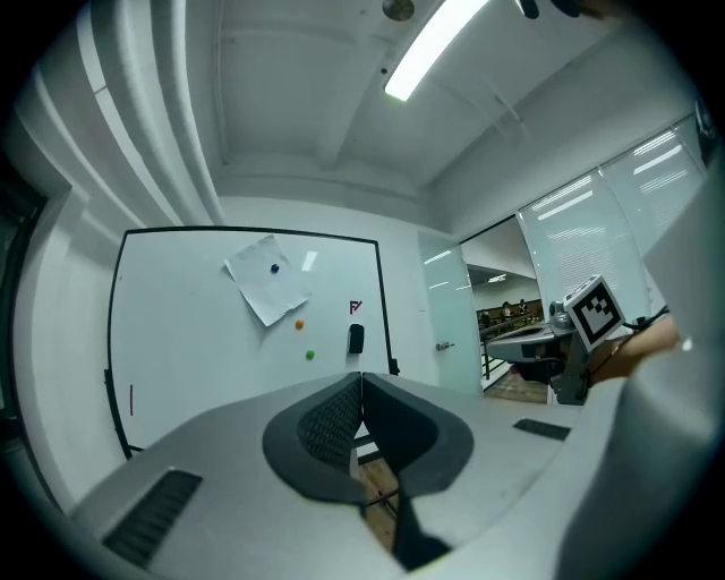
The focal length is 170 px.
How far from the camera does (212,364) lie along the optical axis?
0.44 metres

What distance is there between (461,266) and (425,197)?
4.381 feet

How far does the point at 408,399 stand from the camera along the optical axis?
0.07m

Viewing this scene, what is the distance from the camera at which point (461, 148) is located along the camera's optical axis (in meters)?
1.84

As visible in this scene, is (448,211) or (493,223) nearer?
(493,223)

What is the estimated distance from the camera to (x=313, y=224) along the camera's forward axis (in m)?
1.55

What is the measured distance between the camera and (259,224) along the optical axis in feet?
4.39

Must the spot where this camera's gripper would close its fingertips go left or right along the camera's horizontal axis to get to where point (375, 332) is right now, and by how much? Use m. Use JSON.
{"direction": "right", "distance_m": 0.048}

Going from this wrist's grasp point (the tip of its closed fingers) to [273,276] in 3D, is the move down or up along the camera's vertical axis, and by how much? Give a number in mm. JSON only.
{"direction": "up", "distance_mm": 102}

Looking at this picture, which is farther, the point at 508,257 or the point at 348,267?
the point at 508,257

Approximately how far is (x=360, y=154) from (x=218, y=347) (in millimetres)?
2625

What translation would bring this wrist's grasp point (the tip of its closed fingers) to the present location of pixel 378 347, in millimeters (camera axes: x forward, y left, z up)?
(612, -63, -197)

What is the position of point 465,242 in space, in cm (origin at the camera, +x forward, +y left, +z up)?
(242.2, -161.7, 74.3)

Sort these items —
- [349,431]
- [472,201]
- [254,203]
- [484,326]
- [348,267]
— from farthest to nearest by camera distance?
[484,326] → [472,201] → [254,203] → [348,267] → [349,431]

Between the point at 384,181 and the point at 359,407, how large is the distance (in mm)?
2769

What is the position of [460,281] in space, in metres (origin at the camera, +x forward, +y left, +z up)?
(2.220, -1.379, 0.118)

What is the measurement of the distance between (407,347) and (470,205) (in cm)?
216.9

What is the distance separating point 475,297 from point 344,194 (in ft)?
8.07

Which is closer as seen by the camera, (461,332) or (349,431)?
(349,431)

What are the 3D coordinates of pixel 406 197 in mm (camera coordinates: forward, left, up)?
(2416, -671, 1429)

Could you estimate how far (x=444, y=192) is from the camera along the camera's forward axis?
96.94 inches

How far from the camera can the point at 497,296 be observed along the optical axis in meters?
2.49

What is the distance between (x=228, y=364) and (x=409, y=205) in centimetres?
273.3

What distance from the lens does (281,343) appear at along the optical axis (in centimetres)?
56.3

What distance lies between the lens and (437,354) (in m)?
1.74

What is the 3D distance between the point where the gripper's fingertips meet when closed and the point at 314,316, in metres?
0.56

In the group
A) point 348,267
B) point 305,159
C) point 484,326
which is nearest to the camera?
point 348,267
